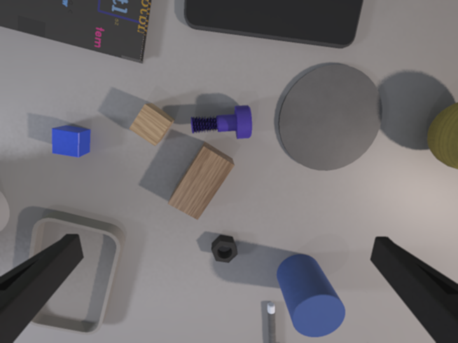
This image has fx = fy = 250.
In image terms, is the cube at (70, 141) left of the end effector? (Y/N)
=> Y
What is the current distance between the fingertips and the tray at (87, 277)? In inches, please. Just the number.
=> 10.6
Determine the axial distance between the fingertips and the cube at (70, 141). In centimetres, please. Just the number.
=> 14.1
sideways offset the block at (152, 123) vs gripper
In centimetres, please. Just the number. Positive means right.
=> -6.6
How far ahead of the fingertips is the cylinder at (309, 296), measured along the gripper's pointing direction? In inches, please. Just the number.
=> 4.2
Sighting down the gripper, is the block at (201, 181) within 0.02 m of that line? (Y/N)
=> N
